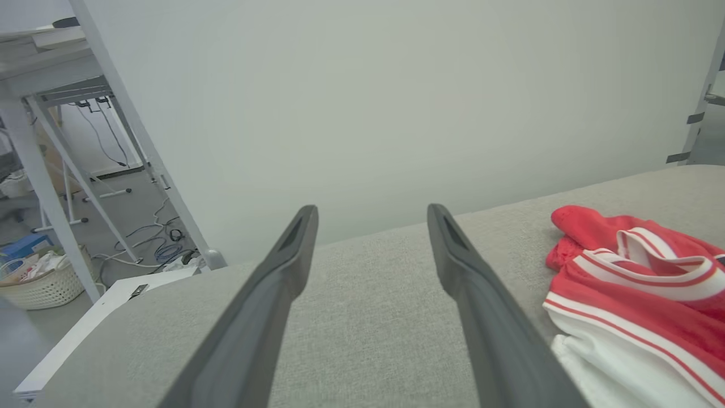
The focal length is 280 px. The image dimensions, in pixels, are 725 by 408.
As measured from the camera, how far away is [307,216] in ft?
0.316

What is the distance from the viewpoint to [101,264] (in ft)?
3.961

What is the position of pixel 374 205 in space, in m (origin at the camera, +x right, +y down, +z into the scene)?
(0.031, 0.023, 0.659)

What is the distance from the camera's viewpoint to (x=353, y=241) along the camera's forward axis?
0.441 meters

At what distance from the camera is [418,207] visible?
66.2 centimetres

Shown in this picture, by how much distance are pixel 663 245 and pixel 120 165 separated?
3.128m

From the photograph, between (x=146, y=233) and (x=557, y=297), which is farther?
(x=146, y=233)

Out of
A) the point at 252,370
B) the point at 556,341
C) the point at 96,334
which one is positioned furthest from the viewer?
the point at 96,334

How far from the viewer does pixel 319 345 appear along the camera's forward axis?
0.878 ft

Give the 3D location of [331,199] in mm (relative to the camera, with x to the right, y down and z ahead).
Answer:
(-72, 9, 648)

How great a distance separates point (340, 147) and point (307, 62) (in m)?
0.173

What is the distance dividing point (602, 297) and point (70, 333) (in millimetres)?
1024

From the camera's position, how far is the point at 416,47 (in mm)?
501

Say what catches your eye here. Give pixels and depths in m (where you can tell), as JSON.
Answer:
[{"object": "wicker basket", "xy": [39, 283]}, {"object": "garment", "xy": [634, 283], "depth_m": 0.215}]

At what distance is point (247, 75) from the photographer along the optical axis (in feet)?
1.685

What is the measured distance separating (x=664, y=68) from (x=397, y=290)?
717 millimetres

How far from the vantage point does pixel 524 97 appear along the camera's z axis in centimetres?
54.8

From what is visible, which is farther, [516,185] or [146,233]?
[146,233]
